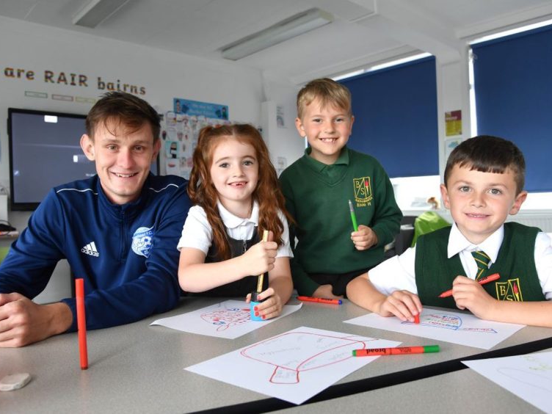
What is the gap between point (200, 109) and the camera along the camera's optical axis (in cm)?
587

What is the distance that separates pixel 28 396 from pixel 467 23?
5344 mm

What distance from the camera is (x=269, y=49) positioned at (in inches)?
219

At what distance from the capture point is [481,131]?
198 inches

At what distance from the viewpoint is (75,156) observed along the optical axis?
4.70 meters

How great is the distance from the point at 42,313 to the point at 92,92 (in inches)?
180

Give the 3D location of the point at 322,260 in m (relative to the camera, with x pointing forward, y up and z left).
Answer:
(1.68, -0.20, -0.18)

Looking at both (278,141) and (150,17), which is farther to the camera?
(278,141)

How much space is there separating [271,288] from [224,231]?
353 mm

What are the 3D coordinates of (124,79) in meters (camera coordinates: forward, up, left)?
(5.23, 1.48, 1.76)

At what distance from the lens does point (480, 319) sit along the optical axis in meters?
0.99

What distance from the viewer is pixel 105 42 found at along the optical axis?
5089mm

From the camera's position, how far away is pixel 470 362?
0.70 meters

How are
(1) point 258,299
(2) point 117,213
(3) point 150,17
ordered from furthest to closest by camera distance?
(3) point 150,17, (2) point 117,213, (1) point 258,299

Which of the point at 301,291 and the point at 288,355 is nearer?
the point at 288,355

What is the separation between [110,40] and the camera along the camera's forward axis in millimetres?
5123

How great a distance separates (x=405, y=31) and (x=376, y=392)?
14.4ft

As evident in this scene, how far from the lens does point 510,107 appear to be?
15.7 ft

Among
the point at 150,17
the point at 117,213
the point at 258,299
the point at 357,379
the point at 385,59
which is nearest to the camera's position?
the point at 357,379

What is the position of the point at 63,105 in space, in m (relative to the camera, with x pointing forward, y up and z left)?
(4.74, 1.07, 2.23)

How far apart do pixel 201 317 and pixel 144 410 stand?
49cm

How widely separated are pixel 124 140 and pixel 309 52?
4.73m

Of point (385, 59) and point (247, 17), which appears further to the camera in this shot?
point (385, 59)
